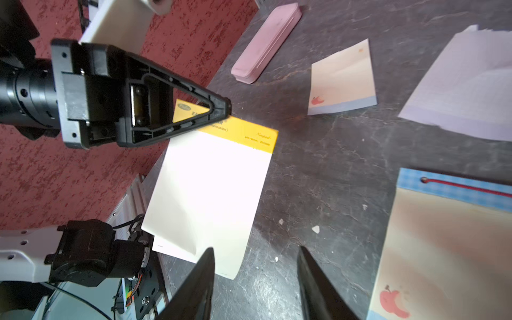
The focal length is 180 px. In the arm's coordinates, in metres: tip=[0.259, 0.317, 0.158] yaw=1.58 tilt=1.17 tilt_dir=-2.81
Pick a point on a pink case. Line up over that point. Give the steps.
Pink case: at (271, 36)
Where the gripper would land: (333, 274)
Gap right in the picture ≈ -0.022 m
Gap up in the picture ≈ 0.438 m
Picture right, in the arm's axes = (cos(yaw), sin(yaw)) = (cos(1.58), sin(1.58)) = (-0.009, 1.000)
Picture up, in the arm's axes = (-sin(yaw), cos(yaw)) = (-1.000, -0.009)
Move = gap right × picture right + gap up × picture up = -0.022 × (-0.009, 1.000) + 0.438 × (-1.000, -0.009) = (-0.438, -0.026) m
Goal = tip + move = (0.259, 0.317) + (-0.438, -0.026) = (-0.179, 0.291) m
Distance to move = √((-0.438)² + (-0.026)²) = 0.439 m
Lined up to begin with (within 0.02 m)? 0.439 ≥ 0.02, so no
